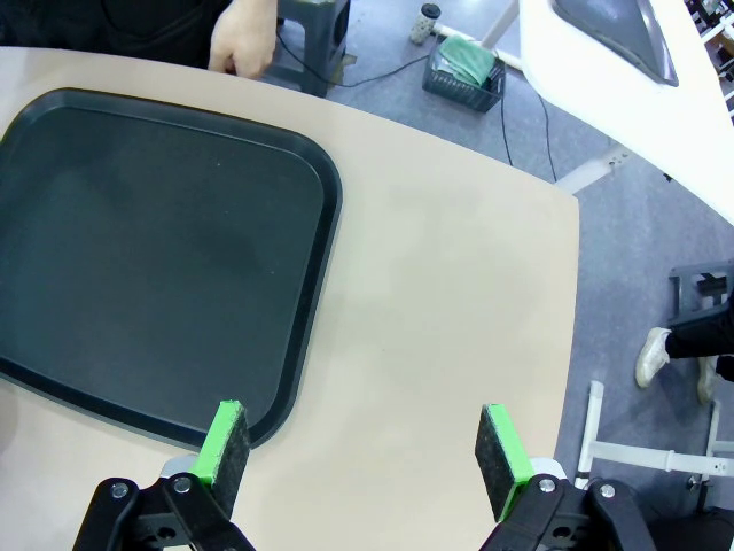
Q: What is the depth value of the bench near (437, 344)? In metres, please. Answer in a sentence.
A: The bench near (437, 344) sits about 0.34 meters away.
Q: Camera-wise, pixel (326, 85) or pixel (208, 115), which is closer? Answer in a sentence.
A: The nearer one is pixel (208, 115).
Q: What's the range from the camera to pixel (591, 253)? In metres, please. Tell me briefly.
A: Roughly 1.36 meters.
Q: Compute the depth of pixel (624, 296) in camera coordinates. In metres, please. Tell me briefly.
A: Around 1.36 meters.
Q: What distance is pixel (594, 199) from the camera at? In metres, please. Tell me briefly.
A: 1.42 meters, roughly.
